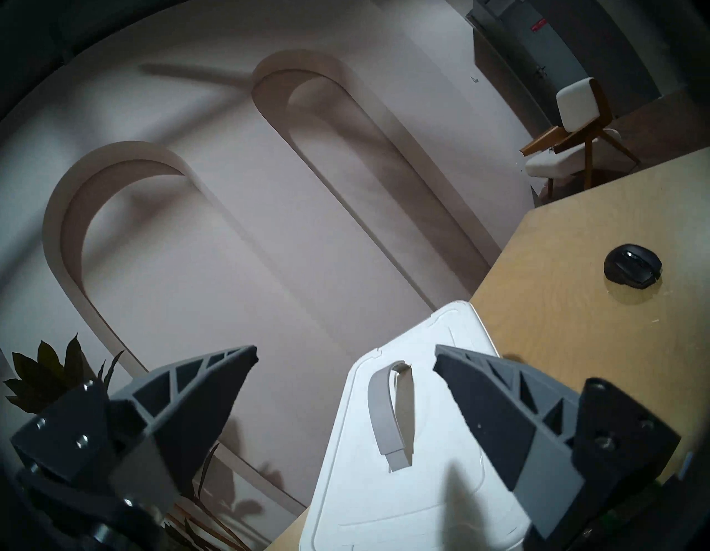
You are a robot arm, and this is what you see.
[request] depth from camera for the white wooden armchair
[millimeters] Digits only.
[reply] 1687
